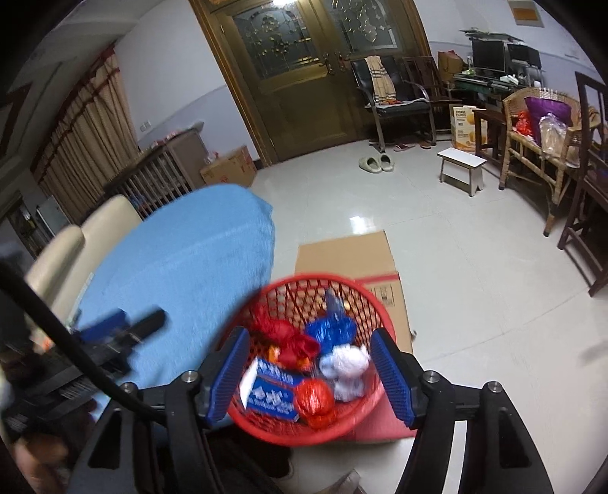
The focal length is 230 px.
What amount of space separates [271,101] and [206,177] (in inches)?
42.46

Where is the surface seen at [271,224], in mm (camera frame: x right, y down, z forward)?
(-69, -84, 443)

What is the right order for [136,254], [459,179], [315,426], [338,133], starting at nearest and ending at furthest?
1. [315,426]
2. [136,254]
3. [459,179]
4. [338,133]

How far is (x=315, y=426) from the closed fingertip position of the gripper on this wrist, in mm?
180

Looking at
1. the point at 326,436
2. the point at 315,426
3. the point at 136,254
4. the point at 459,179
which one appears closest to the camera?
the point at 326,436

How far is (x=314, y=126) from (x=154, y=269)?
8.008 ft

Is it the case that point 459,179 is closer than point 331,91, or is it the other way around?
point 459,179

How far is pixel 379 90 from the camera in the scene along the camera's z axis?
5.719 feet

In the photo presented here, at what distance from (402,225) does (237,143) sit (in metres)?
2.107

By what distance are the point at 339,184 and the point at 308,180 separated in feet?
1.072

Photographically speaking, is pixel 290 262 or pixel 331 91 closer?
pixel 290 262

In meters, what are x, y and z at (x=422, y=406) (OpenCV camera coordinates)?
(0.039, 0.047, 0.063)

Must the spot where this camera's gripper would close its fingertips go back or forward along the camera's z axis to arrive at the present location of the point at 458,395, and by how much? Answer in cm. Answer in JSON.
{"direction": "back", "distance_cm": 6.4}

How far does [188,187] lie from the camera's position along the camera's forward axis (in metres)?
1.997

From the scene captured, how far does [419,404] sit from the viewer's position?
6.4 cm

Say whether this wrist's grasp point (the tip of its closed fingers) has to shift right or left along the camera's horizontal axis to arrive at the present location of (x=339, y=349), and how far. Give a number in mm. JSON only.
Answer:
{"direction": "right", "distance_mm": 41}

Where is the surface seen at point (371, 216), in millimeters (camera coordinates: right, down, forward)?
(379, -311, 1327)

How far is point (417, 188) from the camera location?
1.388 m

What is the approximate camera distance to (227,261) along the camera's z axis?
35.8cm

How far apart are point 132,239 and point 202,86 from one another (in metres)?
2.210

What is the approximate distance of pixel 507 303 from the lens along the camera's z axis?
690 mm

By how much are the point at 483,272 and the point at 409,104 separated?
1.569 metres

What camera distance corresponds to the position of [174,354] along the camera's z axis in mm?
258

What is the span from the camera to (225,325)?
29.2 cm

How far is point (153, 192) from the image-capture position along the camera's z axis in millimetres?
1973

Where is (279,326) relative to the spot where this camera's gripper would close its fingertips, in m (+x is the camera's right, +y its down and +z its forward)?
(-0.043, 0.050, 0.213)

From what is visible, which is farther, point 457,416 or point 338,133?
point 338,133
